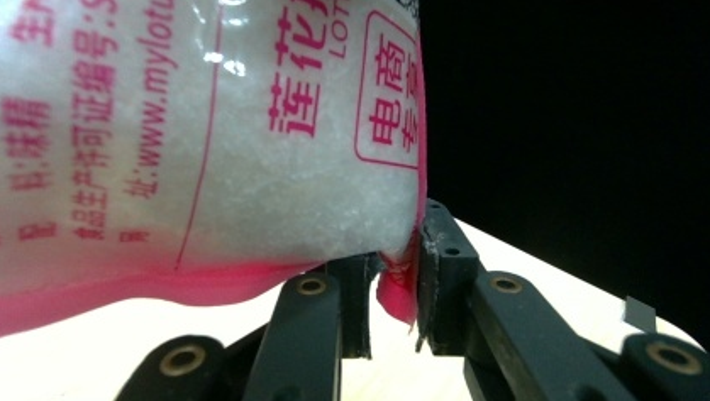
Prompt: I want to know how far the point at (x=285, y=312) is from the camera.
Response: Roughly 6.5 cm.

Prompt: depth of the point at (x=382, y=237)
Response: Roughly 8.2 cm.

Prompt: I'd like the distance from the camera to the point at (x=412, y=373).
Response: Roughly 17.8 cm.

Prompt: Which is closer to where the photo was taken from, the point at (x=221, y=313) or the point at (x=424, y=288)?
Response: The point at (x=424, y=288).

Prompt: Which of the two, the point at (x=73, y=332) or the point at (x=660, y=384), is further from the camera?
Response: The point at (x=73, y=332).

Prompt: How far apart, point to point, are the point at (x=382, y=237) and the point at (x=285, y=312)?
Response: Roughly 2.7 cm.

